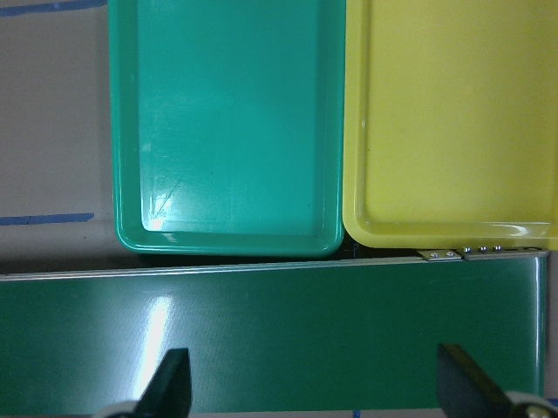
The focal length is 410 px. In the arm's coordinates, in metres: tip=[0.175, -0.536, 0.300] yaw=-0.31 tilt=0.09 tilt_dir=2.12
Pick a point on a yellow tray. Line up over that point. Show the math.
Yellow tray: at (452, 86)
Spot straight below the gripper: (310, 248)
Gap right in the image ≈ 0.154 m
Gap up in the image ≈ 0.169 m
Image right, in the arm's axes = (cos(yaw), sin(yaw)) = (cos(-0.31), sin(-0.31)) = (0.952, -0.305)
Image up, in the arm's axes = (-sin(yaw), cos(yaw)) = (0.305, 0.952)
Move = gap right * image right + gap up * image up = 0.154 * (0.952, -0.305) + 0.169 * (0.305, 0.952) = (0.198, 0.114) m
Target = tip + move = (0.175, -0.536) + (0.198, 0.114) = (0.373, -0.422) m
Distance to move = sqrt(0.198^2 + 0.114^2) = 0.228 m
Lined up before moving (within 0.02 m)? 0.228 >= 0.02, so no
